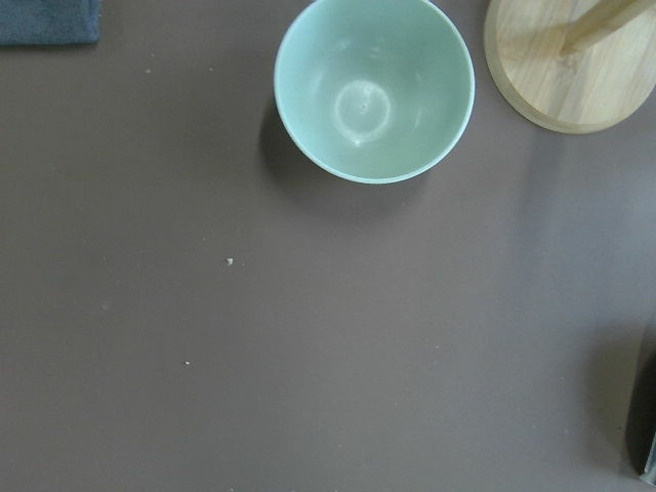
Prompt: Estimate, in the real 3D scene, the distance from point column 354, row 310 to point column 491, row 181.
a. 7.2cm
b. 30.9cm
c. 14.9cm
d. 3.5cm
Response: c

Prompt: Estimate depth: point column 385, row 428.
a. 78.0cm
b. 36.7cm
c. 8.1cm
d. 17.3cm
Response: b

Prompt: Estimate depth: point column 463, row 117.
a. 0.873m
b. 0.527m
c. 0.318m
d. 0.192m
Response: c

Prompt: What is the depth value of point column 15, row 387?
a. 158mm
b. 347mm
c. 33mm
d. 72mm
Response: b

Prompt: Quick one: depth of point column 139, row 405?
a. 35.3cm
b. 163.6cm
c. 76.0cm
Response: a

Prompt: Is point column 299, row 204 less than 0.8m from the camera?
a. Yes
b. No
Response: a

